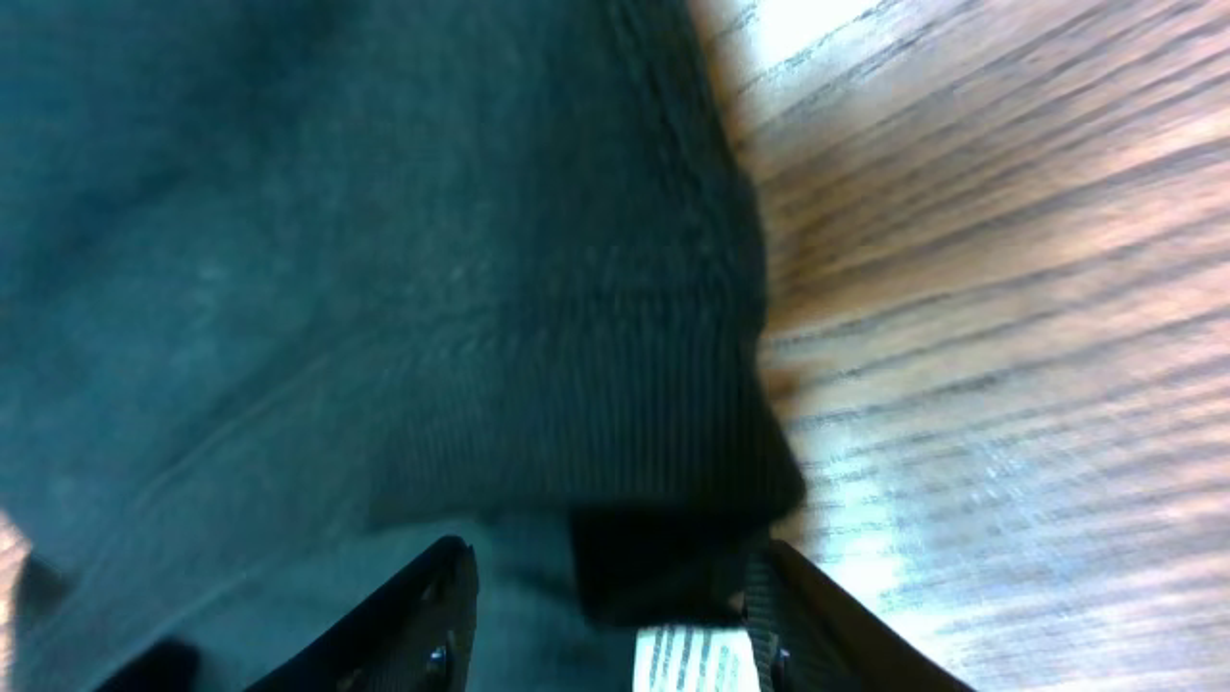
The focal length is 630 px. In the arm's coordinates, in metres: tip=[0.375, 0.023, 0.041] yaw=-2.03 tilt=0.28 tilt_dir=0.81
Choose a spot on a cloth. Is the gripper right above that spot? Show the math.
Cloth: at (381, 260)
Spot straight below the gripper: (663, 436)
Error right in the image ≈ -0.066 m
Error up in the image ≈ 0.035 m
Image right, in the arm's axes = (cos(yaw), sin(yaw)) = (cos(-2.03), sin(-2.03)) = (-0.443, -0.896)
Image up, in the arm's axes = (-sin(yaw), cos(yaw)) = (0.896, -0.443)
Move = error right × image right + error up × image up = -0.066 × (-0.443, -0.896) + 0.035 × (0.896, -0.443) = (0.061, 0.044) m
New position = tip + move = (0.375, 0.023) + (0.061, 0.044) = (0.436, 0.067) m
Length of the move = √(0.061² + 0.044²) = 0.075 m
Lined up (within 0.02 m)? 0.075 ≥ 0.02, so no
